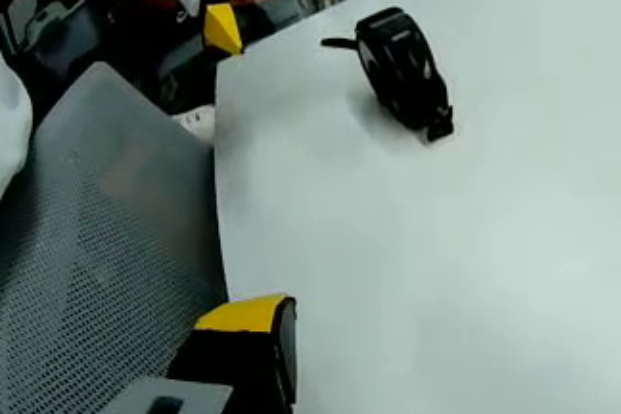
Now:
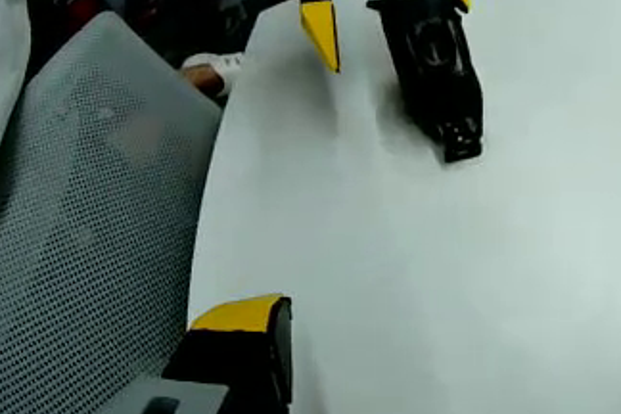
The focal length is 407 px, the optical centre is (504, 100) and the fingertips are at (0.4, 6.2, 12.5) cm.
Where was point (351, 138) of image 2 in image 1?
[342, 141]
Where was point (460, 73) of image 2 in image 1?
[428, 76]
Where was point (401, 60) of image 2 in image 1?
[377, 70]
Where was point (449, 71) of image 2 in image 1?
[420, 74]
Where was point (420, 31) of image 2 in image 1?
[397, 41]
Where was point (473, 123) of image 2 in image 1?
[443, 110]
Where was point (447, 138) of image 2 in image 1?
[426, 124]
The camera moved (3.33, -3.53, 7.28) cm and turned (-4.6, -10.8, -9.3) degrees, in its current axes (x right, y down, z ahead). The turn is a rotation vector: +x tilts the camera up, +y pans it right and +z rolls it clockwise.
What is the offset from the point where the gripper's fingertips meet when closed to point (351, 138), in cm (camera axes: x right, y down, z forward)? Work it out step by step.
Same point in image 1: (342, 141)
Lens distortion: small
Corrected for the turn = (342, 141) rotated by (4.6, 10.8, 9.3) degrees = (424, 88)
Parallax in x = 424 - 351 = 73 px
Pixels from centre = 424 - 504 = -80 px
Depth = (focal length * move right - pixels from centre * move ahead) / parallax = (407 * 3.33 - (-80) * 7.28) / 73 = (1355.31 - (-582.4)) / 73 = 1937.71 / 73 = 26.5 cm
Right of the camera ≈ -10.5 cm
Down from the camera ≈ 2.6 cm
Offset = (right, down, depth) - fingertips = (-10.5, 2.6, 26.5) - (0.4, 6.2, 12.5) = (-10.9, -3.6, 14.0) cm
Would the fingertips close on that exact spot? no
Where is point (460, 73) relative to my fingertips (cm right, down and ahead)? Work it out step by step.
Same point in image 1: (428, 76)
Lens distortion: small
Corrected for the turn = (428, 76) rotated by (4.6, 10.8, 9.3) degrees = (512, 38)
Parallax in x = 512 - 460 = 52 px
Pixels from centre = 512 - 504 = 8 px
Depth = (focal length * move right - pixels from centre * move ahead) / parallax = (407 * 3.33 - 8 * 7.28) / 52 = (1355.31 - 58.24) / 52 = 1297.07 / 52 = 24.9 cm
Right of the camera = (x - centre x) * depth / focal length = (460 - 504) * 24.9 / 407 = -2.7 cm
Down from the camera = (y - centre y) * depth / focal length = (73 - 100) * 24.9 / 407 = -1.7 cm
Offset = (right, down, depth) - fingertips = (-2.7, -1.7, 24.9) - (0.4, 6.2, 12.5) = (-3.1, -7.9, 12.4) cm
Would the fingertips close on that exact spot? no
